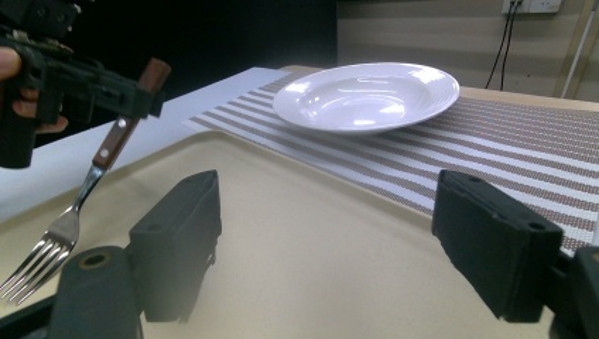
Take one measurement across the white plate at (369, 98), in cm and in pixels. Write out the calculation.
Actual span ≈ 20.1 cm
Edges: (274, 98), (455, 98)
Apparent span = 455 - 274 = 181 px
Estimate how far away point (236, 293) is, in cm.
19.0
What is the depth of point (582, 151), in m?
0.264
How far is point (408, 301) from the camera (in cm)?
16.9
